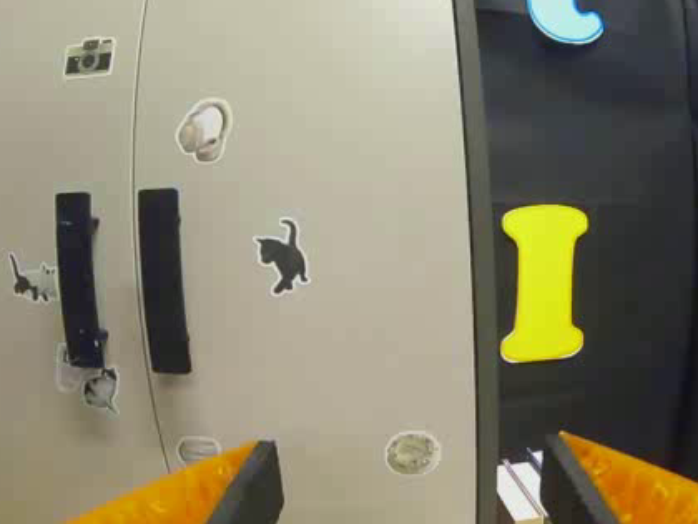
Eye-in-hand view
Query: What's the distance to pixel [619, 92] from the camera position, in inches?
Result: Roughly 37.4 in.
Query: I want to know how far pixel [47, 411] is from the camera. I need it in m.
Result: Roughly 0.408 m.
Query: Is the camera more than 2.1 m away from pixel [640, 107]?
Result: No.
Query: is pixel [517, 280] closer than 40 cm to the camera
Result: No.
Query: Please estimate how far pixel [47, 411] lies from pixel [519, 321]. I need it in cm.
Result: Roughly 84.0 cm.
